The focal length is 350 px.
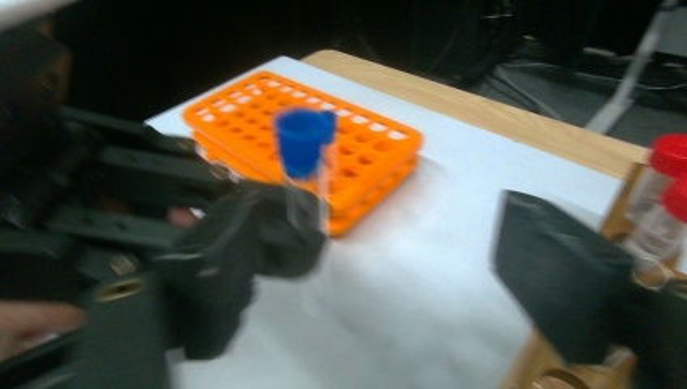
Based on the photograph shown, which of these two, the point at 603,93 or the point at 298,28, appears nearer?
the point at 298,28

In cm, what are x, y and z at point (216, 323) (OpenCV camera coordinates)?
(-2.6, 2.6, 7.1)

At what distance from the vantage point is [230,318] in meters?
0.075

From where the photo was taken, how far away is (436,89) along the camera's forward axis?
50.8cm

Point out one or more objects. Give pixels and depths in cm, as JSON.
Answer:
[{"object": "orange rack", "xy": [357, 154], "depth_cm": 30.8}, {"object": "blue cap", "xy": [303, 154], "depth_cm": 10.8}]

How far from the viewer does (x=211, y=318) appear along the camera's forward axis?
7.0 cm

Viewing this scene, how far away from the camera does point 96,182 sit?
139 mm

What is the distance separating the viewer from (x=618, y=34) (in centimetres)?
169.2

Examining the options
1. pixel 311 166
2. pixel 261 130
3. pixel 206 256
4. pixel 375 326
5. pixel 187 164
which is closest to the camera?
pixel 206 256

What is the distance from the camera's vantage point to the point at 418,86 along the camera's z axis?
1.705 feet

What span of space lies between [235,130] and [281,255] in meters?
0.261

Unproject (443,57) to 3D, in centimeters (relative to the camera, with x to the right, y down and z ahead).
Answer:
(42.6, -58.0, 149.2)

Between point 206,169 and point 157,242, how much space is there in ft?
0.156

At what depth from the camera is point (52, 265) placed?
9.9 centimetres

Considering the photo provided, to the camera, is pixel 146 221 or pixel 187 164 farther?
pixel 187 164

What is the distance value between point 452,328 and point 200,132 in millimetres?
305

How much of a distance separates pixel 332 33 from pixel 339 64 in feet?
3.586

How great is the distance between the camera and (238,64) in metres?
1.228
